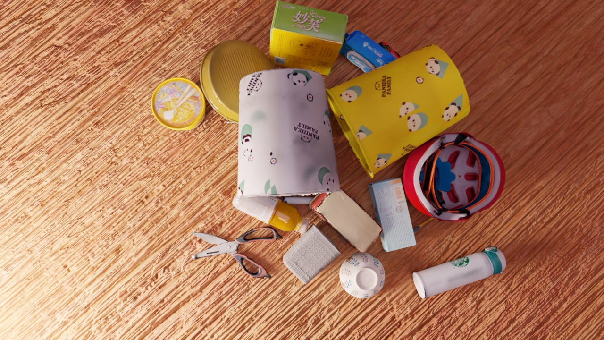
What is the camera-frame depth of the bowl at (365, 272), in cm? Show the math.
Opposite edges: (362, 252), (362, 298)
Actual size parallel to the image plane ≈ 11.3 cm
Apparent size = 298 − 252 = 46 px
Focal length ≈ 430 px
Distance = focal length × actual size / apparent size = 430 × 11.3 / 46 = 105.6 cm
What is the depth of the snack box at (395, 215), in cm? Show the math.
Opposite edges: (384, 180), (400, 249)
Actual size parallel to the image plane ≈ 17.7 cm
Apparent size = √((400 − 384)² + (249 − 180)²) = 71 px
Distance = focal length × actual size / apparent size = 430 × 17.7 / 71 = 107.2 cm
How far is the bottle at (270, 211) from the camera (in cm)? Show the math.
Opposite edges: (236, 195), (307, 229)
Actual size parallel to the image plane ≈ 19.0 cm
Apparent size = √((307 − 236)² + (229 − 195)²) = 79 px
Distance = focal length × actual size / apparent size = 430 × 19.0 / 79 = 103.4 cm
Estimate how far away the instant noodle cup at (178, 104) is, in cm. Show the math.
Opposite edges: (151, 104), (205, 104)
Actual size parallel to the image plane ≈ 12.8 cm
Apparent size = 205 − 151 = 54 px
Distance = focal length × actual size / apparent size = 430 × 12.8 / 54 = 101.9 cm
